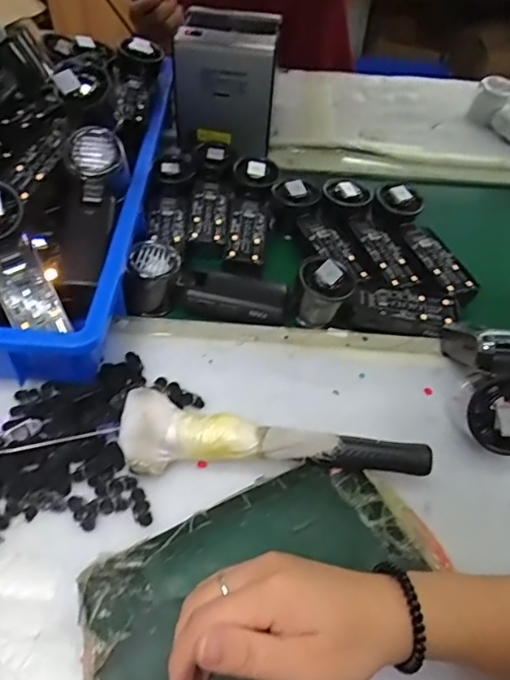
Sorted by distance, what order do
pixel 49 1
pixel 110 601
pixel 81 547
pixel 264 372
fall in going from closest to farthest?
pixel 110 601 < pixel 81 547 < pixel 264 372 < pixel 49 1

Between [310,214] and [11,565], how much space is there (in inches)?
17.85

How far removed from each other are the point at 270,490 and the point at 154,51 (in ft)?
1.886

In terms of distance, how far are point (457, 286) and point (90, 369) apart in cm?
37.8

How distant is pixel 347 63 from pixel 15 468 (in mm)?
964

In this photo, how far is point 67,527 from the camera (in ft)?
1.172

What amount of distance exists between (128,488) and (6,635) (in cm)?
11.3

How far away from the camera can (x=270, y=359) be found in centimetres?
47.0

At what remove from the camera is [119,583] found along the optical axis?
317mm

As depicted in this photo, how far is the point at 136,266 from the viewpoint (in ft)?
1.599

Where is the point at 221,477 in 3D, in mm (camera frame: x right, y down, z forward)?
(-25, 102, 381)

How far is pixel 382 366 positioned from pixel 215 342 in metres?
0.155

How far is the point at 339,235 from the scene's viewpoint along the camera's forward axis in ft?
1.864

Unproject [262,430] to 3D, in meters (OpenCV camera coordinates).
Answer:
(0.006, 0.066, 0.374)

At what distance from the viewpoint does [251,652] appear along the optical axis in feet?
0.765

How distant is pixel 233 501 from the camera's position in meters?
0.358

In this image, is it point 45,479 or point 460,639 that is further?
point 45,479

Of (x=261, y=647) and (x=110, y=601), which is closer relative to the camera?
(x=261, y=647)

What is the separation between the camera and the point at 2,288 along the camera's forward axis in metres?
0.437

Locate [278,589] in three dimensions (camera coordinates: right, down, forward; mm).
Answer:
(11, 123, 253)

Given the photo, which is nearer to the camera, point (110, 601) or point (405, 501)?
point (110, 601)

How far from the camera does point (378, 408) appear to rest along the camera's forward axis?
447 mm

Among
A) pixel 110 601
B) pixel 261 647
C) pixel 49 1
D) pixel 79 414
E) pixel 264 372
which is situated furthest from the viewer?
pixel 49 1
